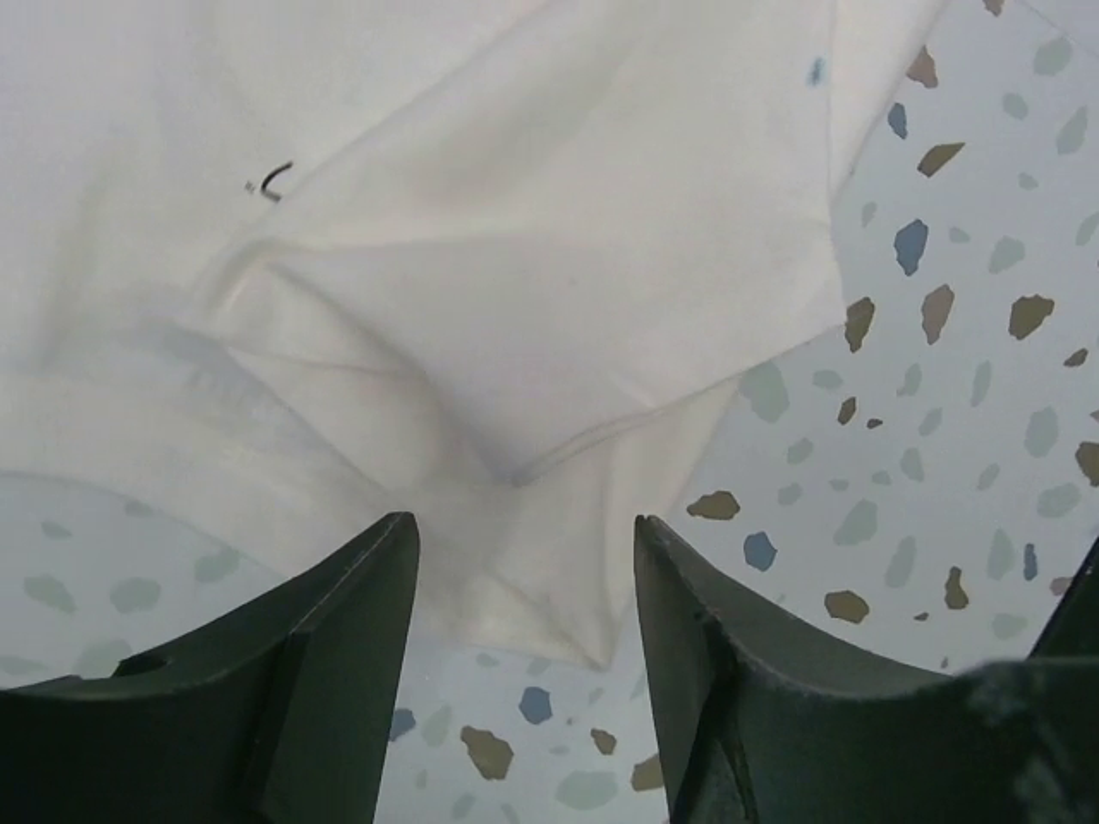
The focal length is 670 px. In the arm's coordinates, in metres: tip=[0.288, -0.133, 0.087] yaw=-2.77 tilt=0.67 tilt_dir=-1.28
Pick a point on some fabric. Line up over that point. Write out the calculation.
Fabric: at (483, 318)
Going straight down, the gripper lands at: (517, 450)
Offset right in the picture ≈ -0.011 m
Offset up in the picture ≈ 0.044 m
Picture right, in the arm's axes = (cos(yaw), sin(yaw)) = (cos(-2.77), sin(-2.77)) = (-0.932, -0.363)
Picture up, in the arm's axes = (-sin(yaw), cos(yaw)) = (0.363, -0.932)
Move = offset right × picture right + offset up × picture up = -0.011 × (-0.932, -0.363) + 0.044 × (0.363, -0.932) = (0.026, -0.037) m
Target = tip + move = (0.288, -0.133) + (0.026, -0.037) = (0.314, -0.170) m
Distance to move = √(0.026² + (-0.037)²) = 0.045 m
Lined up before the move (within 0.02 m)? 0.045 ≥ 0.02, so no
